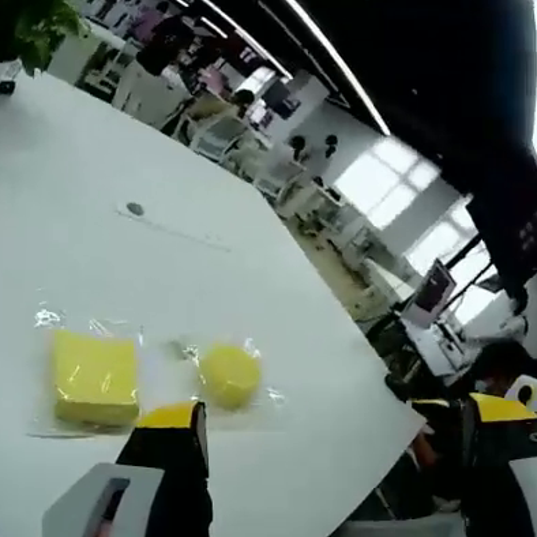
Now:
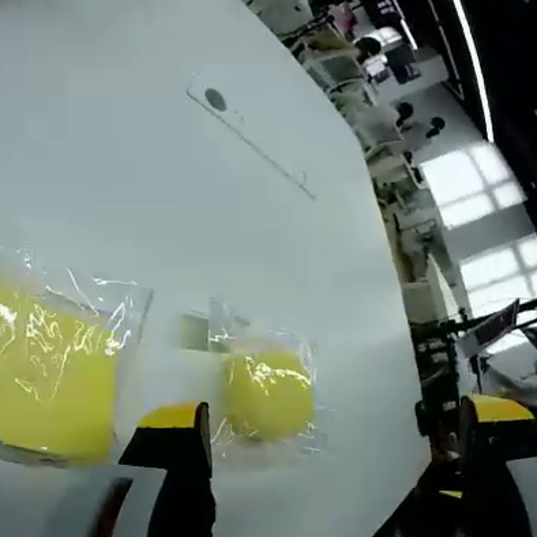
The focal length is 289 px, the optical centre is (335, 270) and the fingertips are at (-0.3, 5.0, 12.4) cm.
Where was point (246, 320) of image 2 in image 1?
[207, 337]
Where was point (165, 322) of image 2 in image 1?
[155, 347]
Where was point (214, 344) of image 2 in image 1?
[188, 353]
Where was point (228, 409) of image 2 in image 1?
[206, 393]
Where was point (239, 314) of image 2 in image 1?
[201, 335]
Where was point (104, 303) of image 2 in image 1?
[121, 337]
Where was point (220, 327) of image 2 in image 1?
[189, 344]
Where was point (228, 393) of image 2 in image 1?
[203, 382]
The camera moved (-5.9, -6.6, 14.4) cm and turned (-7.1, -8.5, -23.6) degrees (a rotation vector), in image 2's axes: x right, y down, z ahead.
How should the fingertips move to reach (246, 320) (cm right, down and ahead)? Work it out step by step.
Same point in image 1: (207, 337)
Lens distortion: significant, but it mostly cancels in the depth
With the camera's turn undone = (207, 337) rotated by (7.1, 8.5, 23.6) degrees = (248, 254)
Shift in y = 254 − 320 = -66 px
Pixels from centre = 254 − 270 = -16 px
Depth = (focal length × move down − pixels from centre × move ahead) / shift = (289 × (-6.6) − (-16) × 14.4) / (-66) = (-1907.4 − (-230.4)) / (-66) = -1677 / (-66) = 25.4 cm
Right of the camera ≈ -8.2 cm
Down from the camera ≈ 4.6 cm
Offset = (right, down, depth) − fingertips = (-8.2, 4.6, 25.4) − (-0.3, 5.0, 12.4) = (-7.9, -0.4, 13.0) cm
Would closing now pinch that exact spot? no
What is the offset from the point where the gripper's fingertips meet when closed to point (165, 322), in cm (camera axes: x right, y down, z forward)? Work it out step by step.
Same point in image 1: (155, 347)
Lens distortion: too large to triangulate
Estimated depth ≈ 18.2 cm
Right of the camera ≈ -12.4 cm
Down from the camera ≈ 3.8 cm
Offset = (right, down, depth) − fingertips = (-12.4, 3.8, 18.2) − (-0.3, 5.0, 12.4) = (-12.1, -1.2, 5.8) cm
Would closing now pinch that exact spot? no
